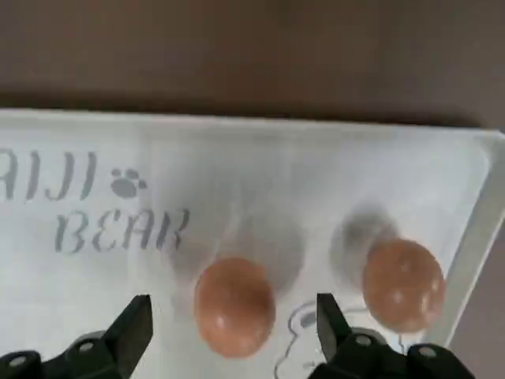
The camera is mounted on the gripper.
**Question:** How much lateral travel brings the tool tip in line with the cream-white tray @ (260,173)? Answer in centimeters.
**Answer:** 1.2 right

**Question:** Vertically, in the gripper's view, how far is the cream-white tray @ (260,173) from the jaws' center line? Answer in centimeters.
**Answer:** 6.3 up

